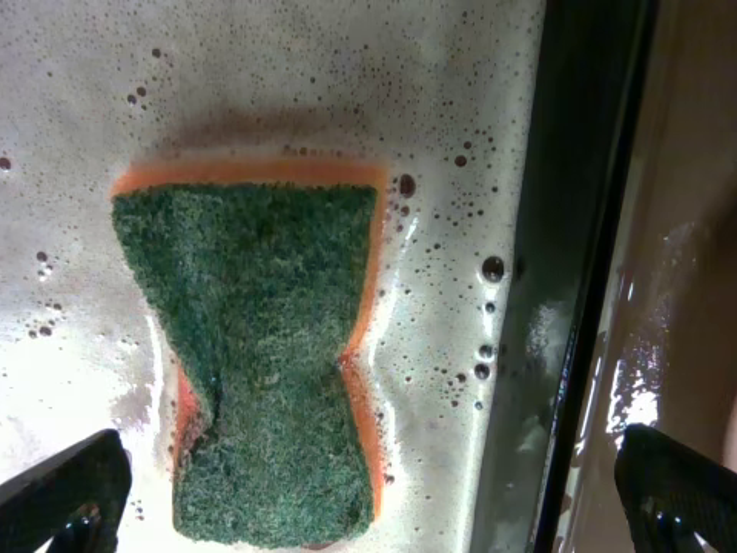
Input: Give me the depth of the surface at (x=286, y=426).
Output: The depth is 10.8 centimetres.
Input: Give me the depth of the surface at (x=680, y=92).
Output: The depth is 10.2 centimetres.
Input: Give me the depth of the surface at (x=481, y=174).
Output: The depth is 10.6 centimetres.
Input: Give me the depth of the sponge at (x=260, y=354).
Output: The depth is 10.2 centimetres.
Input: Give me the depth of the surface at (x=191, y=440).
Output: The depth is 11.8 centimetres.
